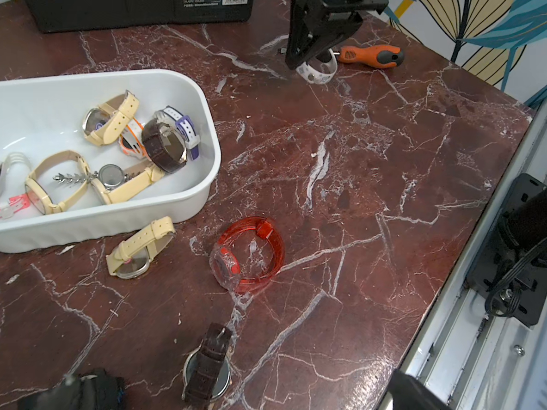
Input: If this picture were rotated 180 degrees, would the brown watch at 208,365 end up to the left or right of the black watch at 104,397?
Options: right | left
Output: left
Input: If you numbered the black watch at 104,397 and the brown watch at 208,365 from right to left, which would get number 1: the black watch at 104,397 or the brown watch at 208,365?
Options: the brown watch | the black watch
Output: the brown watch
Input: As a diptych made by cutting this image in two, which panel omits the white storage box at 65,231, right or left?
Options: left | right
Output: right
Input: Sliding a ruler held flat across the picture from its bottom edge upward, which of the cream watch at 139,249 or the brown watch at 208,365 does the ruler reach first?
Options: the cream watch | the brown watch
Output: the brown watch
